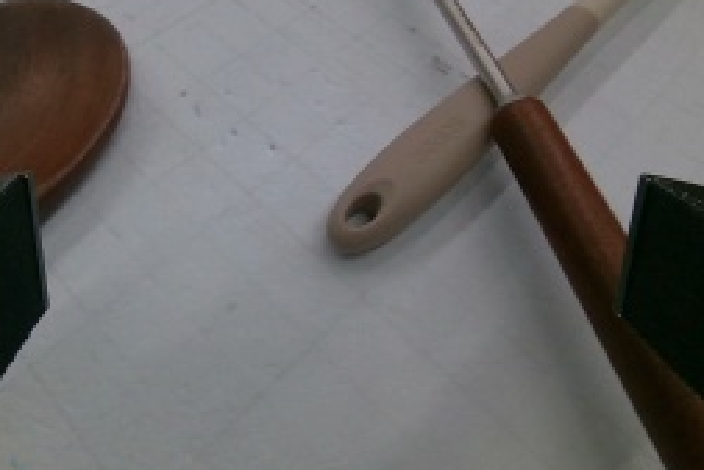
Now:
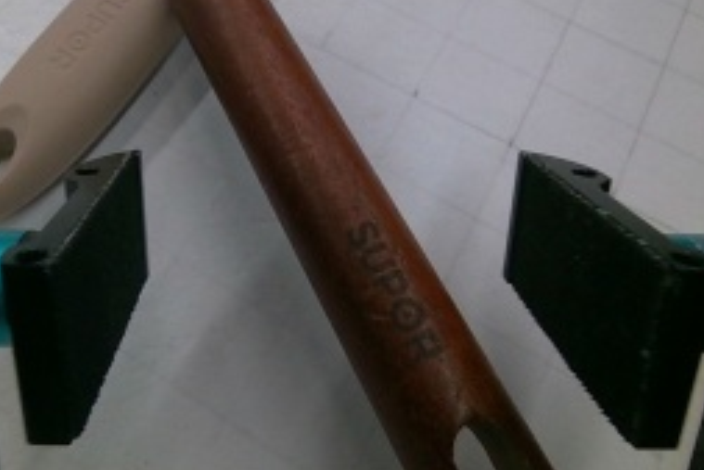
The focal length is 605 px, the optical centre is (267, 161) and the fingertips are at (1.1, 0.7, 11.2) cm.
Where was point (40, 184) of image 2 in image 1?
[385, 236]
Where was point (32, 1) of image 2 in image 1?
[371, 113]
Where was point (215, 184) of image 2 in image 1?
[499, 263]
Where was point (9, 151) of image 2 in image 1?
[373, 208]
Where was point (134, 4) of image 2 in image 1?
[466, 131]
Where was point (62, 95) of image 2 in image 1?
[415, 180]
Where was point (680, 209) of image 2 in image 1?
out of view
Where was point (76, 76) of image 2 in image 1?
[425, 169]
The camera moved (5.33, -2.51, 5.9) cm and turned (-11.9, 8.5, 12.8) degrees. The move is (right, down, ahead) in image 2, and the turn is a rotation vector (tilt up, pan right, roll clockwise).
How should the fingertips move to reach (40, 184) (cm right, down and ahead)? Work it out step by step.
Same point in image 1: (385, 236)
Lens distortion: small
With the camera's turn undone = (385, 236) rotated by (11.9, -8.5, -12.8) degrees = (294, 93)
Parallax in x = 294 - 40 = 254 px
Pixels from centre = 294 - 267 = 27 px
Depth = (focal length * move right - pixels from centre * move ahead) / parallax = (605 * 5.33 - 27 * 5.9) / 254 = (3224.65 - 159.3) / 254 = 3065.35 / 254 = 12.1 cm
Right of the camera = (x - centre x) * depth / focal length = (40 - 267) * 12.1 / 605 = -4.5 cm
Down from the camera = (y - centre y) * depth / focal length = (184 - 161) * 12.1 / 605 = 0.5 cm
Offset = (right, down, depth) - fingertips = (-4.5, 0.5, 12.1) - (1.1, 0.7, 11.2) = (-5.6, -0.2, 0.9) cm
Is that point where the fingertips would close? no
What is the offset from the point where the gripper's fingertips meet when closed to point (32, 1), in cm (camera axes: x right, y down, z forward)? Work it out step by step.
Same point in image 1: (371, 113)
Lens distortion: small
With the camera's turn undone = (371, 113) rotated by (11.9, -8.5, -12.8) degrees = (255, -28)
Parallax in x = 255 - 32 = 223 px
Pixels from centre = 255 - 267 = -12 px
Depth = (focal length * move right - pixels from centre * move ahead) / parallax = (605 * 5.33 - (-12) * 5.9) / 223 = (3224.65 - (-70.8)) / 223 = 3295.45 / 223 = 14.8 cm
Right of the camera = (x - centre x) * depth / focal length = (32 - 267) * 14.8 / 605 = -5.7 cm
Down from the camera = (y - centre y) * depth / focal length = (1 - 161) * 14.8 / 605 = -3.9 cm
Offset = (right, down, depth) - fingertips = (-5.7, -3.9, 14.8) - (1.1, 0.7, 11.2) = (-6.8, -4.6, 3.6) cm
Is that point where the fingertips would close? no
